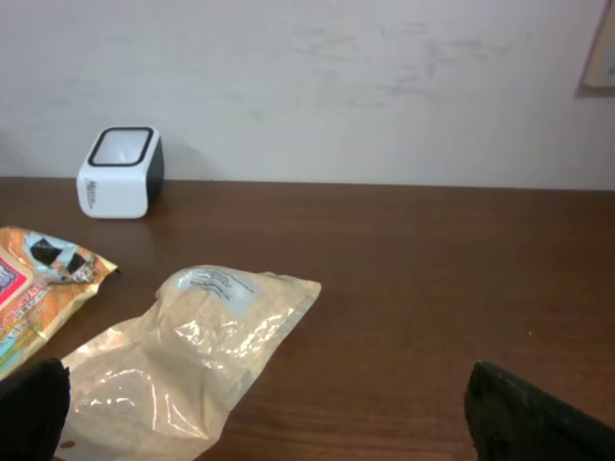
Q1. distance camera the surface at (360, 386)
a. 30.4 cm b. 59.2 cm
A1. a

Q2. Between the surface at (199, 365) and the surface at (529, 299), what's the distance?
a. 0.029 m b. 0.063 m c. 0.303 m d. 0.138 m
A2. c

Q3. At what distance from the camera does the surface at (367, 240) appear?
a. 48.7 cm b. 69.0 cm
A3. a

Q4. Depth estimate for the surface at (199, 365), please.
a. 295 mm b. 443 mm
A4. a

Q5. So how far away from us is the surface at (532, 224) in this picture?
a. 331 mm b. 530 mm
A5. b

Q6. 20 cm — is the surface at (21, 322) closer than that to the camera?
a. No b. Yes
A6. a

